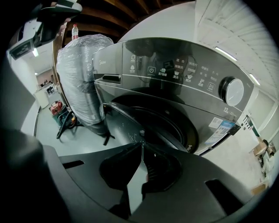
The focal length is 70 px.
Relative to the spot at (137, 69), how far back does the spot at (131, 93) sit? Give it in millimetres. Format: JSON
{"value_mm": 42}
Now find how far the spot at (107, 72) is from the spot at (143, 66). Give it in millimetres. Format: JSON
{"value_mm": 140}
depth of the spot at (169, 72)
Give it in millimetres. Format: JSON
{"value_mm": 115}
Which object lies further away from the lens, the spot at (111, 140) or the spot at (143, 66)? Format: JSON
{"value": "spot at (111, 140)"}
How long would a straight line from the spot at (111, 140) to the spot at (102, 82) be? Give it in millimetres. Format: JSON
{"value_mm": 736}
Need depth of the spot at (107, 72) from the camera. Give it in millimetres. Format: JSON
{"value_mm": 192}
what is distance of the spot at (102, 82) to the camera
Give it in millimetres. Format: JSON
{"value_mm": 229}
